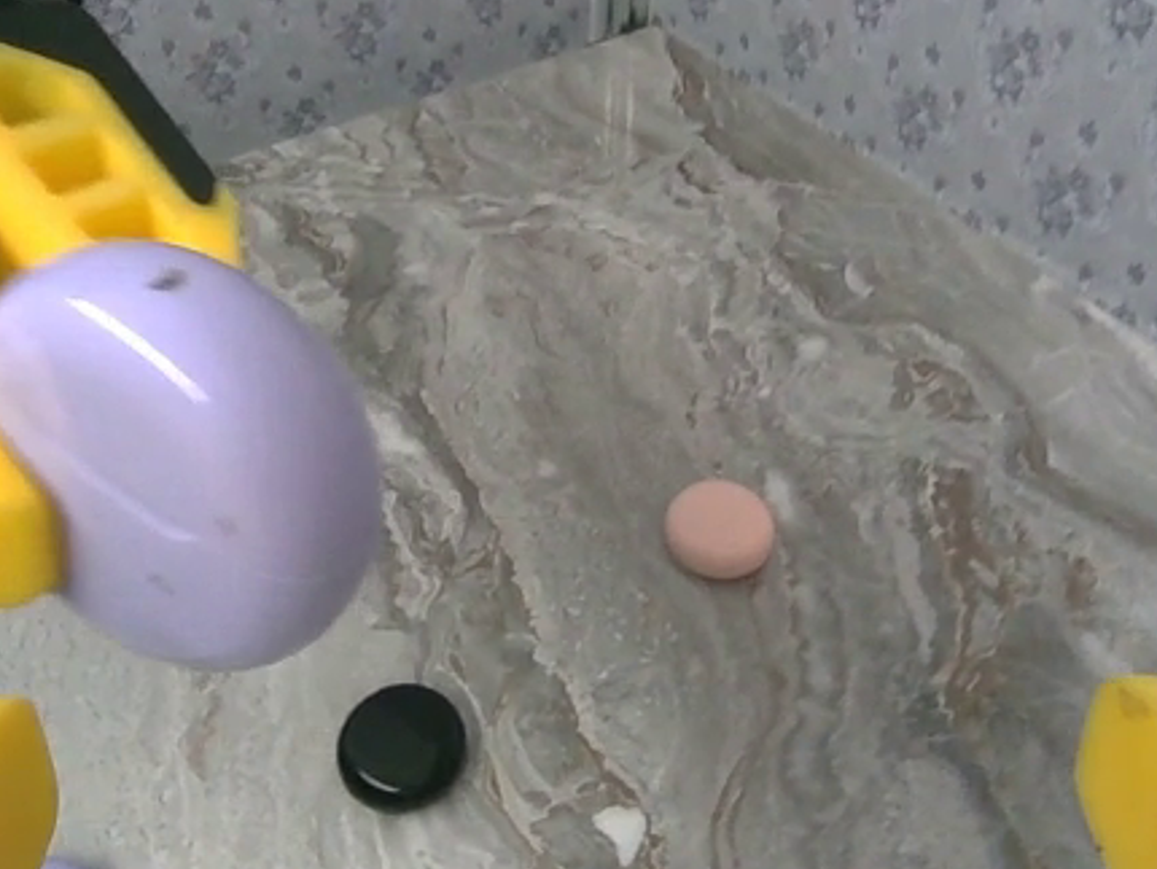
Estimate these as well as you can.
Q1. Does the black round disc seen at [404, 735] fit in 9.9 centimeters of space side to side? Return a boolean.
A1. True

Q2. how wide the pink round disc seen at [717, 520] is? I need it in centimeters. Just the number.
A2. 4.8

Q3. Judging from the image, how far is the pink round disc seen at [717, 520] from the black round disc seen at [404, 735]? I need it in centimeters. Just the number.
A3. 16.6

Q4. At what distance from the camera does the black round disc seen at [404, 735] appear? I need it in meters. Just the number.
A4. 0.399

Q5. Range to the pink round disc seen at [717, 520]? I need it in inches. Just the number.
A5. 18.7

